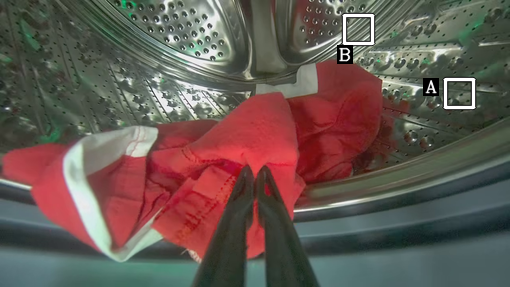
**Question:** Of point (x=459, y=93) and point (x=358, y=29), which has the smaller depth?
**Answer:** Point (x=459, y=93).

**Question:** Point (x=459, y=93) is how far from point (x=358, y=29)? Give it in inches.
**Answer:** 6.9 inches.

